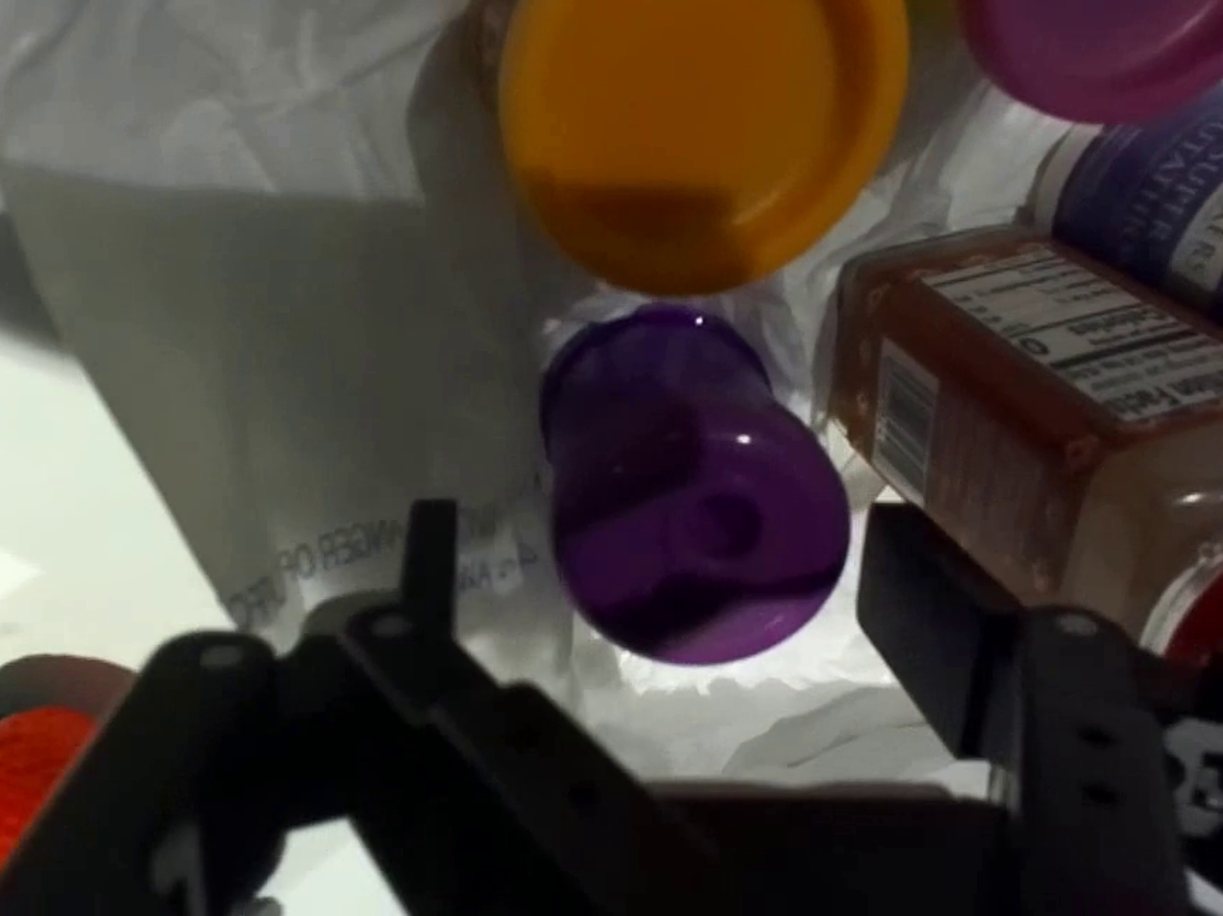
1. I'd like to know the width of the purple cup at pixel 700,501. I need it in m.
0.042 m
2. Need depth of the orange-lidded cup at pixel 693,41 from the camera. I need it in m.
0.122 m
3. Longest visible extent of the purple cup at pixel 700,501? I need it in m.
0.064 m
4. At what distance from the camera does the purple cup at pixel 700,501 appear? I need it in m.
0.152 m
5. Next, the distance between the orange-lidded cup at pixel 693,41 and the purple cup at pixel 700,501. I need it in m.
0.065 m
